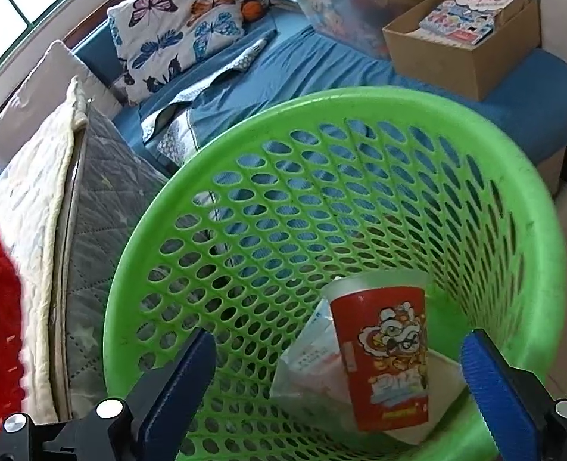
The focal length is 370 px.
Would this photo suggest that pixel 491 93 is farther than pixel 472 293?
Yes

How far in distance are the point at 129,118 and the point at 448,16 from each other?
1189 mm

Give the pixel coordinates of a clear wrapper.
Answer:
(305, 364)

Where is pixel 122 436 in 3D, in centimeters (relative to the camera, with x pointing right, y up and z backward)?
(-3.9, -4.7, -7.0)

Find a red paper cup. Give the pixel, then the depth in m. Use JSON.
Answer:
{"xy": [383, 357], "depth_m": 0.241}

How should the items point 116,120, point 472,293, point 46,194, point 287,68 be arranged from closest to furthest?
point 472,293 → point 46,194 → point 287,68 → point 116,120

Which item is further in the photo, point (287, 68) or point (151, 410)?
point (287, 68)

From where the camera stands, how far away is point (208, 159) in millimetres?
277

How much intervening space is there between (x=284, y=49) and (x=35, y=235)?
884 millimetres

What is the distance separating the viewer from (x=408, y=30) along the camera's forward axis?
62.3 centimetres

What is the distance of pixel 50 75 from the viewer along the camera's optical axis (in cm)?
127.2

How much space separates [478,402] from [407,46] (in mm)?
642

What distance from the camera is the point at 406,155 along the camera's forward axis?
0.24 m

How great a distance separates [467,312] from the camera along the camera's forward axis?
1.034 ft

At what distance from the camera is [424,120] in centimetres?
20.4

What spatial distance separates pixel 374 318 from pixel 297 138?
0.487 ft

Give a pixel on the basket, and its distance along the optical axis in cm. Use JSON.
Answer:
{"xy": [544, 232], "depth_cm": 12.4}

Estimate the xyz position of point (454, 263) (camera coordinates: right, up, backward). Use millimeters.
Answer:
(145, -28, -289)

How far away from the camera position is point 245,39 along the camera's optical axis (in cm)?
118.0

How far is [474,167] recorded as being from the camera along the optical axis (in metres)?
0.18
